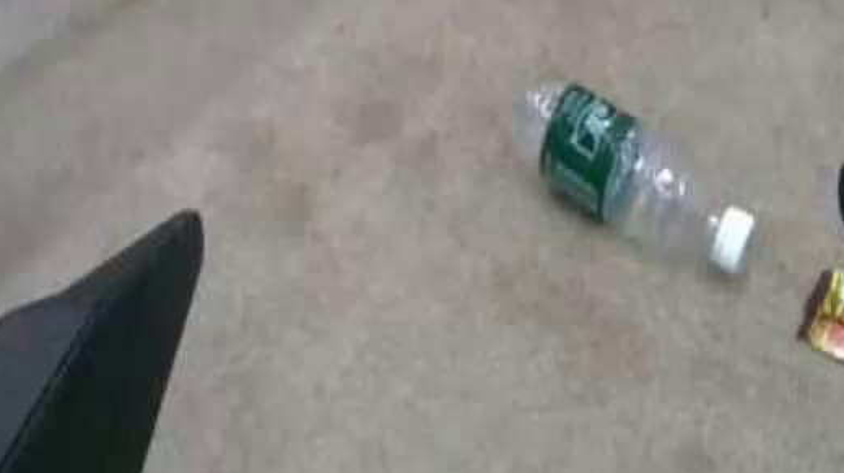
max dimension of the bottle at (604, 164)	18.0 centimeters.
distance camera to the bottle at (604, 164)	55.5 centimeters.
